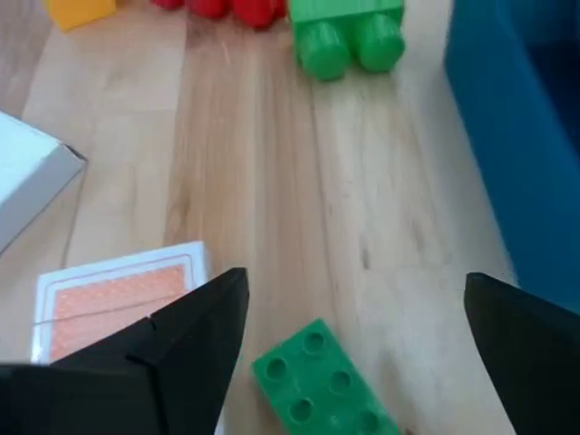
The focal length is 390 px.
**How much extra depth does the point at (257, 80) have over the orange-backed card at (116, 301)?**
Around 7.4cm

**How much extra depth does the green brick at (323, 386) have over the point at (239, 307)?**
Around 4.4cm

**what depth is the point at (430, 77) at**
Around 22.8cm

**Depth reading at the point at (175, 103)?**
Around 23.0cm

